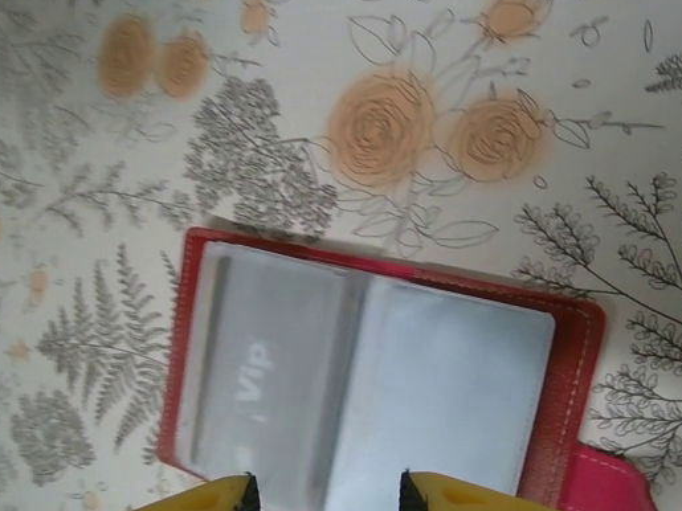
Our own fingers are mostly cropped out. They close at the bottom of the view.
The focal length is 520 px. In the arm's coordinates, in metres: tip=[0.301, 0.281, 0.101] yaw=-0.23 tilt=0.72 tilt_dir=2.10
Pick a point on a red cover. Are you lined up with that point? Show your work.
Red cover: at (580, 319)
Going straight down, the gripper lands at: (456, 426)
Error right in the image ≈ 0.036 m
Error up in the image ≈ 0.031 m
Image right, in the arm's axes = (cos(yaw), sin(yaw)) = (cos(-0.23), sin(-0.23)) = (0.974, -0.228)
Image up, in the arm's axes = (-sin(yaw), cos(yaw)) = (0.228, 0.974)
Move = error right × image right + error up × image up = 0.036 × (0.974, -0.228) + 0.031 × (0.228, 0.974) = (0.042, 0.022) m
Target = tip + move = (0.301, 0.281) + (0.042, 0.022) = (0.343, 0.303) m
Length of the move = √(0.042² + 0.022²) = 0.047 m
Lined up (within 0.02 m)? 0.047 ≥ 0.02, so no
